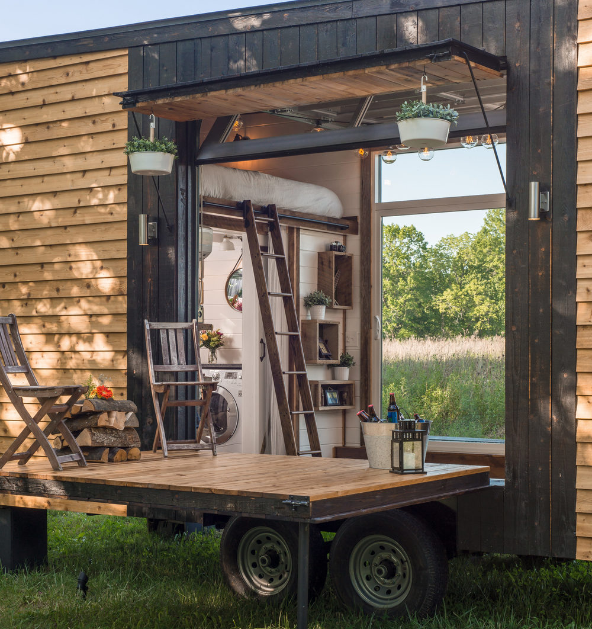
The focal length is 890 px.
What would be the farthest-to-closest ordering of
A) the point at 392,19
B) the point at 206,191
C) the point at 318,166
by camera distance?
1. the point at 318,166
2. the point at 206,191
3. the point at 392,19

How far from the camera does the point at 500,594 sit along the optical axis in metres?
4.85

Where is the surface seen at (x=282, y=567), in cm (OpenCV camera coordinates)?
(-7, 137, 480)

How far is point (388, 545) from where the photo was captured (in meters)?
4.56

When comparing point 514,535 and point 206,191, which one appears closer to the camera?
point 514,535

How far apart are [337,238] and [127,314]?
3.09 m

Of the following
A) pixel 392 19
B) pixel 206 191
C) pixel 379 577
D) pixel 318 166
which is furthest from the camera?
pixel 318 166

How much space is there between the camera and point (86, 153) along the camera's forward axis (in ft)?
22.4

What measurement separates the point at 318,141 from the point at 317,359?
307 centimetres

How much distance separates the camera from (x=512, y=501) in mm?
4926

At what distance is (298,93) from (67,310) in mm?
2598

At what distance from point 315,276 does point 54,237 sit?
2.86 m

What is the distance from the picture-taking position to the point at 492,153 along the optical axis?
836cm

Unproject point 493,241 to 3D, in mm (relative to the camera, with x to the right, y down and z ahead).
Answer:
(1856, -687, 8336)

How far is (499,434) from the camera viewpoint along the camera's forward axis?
26.8 ft

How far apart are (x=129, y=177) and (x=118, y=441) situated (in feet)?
6.77

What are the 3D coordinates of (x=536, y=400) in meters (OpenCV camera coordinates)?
(1.33, 0.47, 4.89)

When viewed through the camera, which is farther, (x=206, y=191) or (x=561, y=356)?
(x=206, y=191)

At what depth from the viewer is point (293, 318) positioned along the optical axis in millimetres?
8000

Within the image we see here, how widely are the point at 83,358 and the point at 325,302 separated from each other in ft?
8.99

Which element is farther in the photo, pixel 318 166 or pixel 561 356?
pixel 318 166

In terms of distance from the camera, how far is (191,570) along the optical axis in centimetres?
539

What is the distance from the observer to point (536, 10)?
500cm
